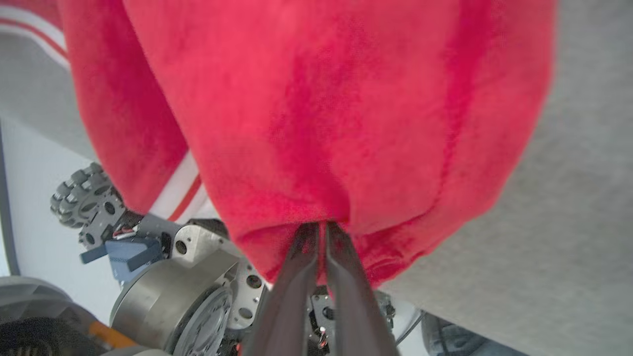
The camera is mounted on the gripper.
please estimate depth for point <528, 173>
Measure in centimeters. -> 9.0
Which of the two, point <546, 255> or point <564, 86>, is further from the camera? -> point <546, 255>
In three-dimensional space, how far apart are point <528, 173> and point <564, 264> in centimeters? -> 4.8
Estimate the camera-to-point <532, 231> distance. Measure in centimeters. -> 9.9
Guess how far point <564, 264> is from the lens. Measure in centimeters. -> 10.0
